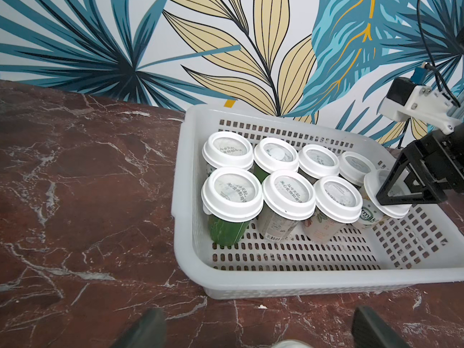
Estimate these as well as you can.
<question>Is there a pale perforated basket in view? Answer yes or no.</question>
<answer>Yes.</answer>
